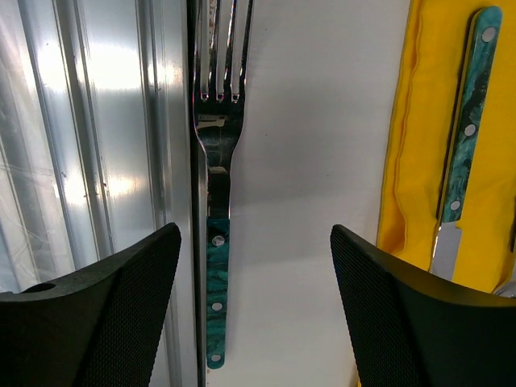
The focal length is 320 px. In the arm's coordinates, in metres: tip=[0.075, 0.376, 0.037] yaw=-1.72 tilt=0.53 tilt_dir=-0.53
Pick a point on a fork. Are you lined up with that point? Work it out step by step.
Fork: pixel (218, 110)
Where the gripper would land: (244, 210)
Error right in the picture: about -0.012 m
Error up in the picture: about 0.053 m
Picture right, in the arm's axes = (cos(yaw), sin(yaw)) = (cos(-1.72), sin(-1.72)) = (-0.149, -0.989)
Picture up, in the arm's axes = (-sin(yaw), cos(yaw)) = (0.989, -0.149)
Move = error right * picture right + error up * picture up = -0.012 * (-0.149, -0.989) + 0.053 * (0.989, -0.149) = (0.054, 0.004) m
Goal = tip + move = (0.075, 0.376) + (0.054, 0.004) = (0.129, 0.380) m
Distance to move = sqrt(0.054^2 + 0.004^2) = 0.054 m
Lined up (within 0.02 m)? 0.054 >= 0.02, so no
